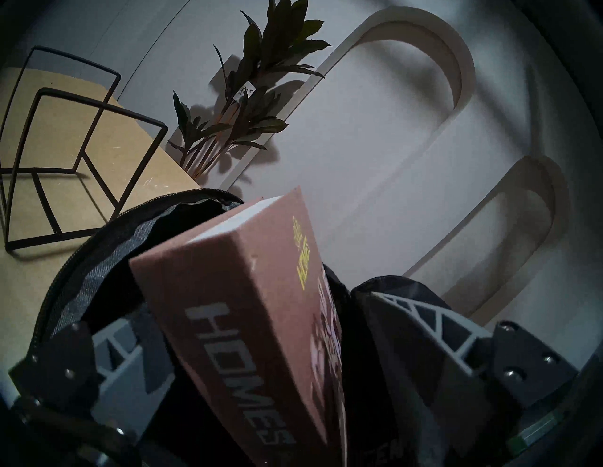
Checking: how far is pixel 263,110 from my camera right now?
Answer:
around 51.7 inches
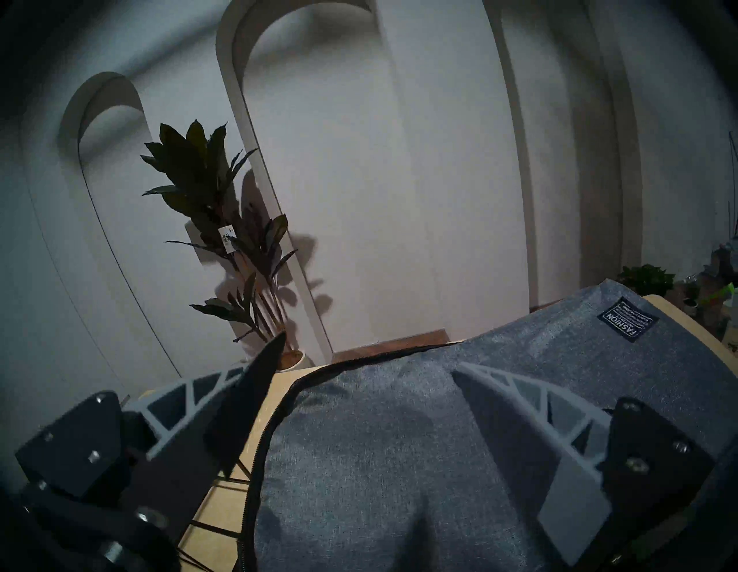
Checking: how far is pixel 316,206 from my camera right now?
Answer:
around 63.0 inches
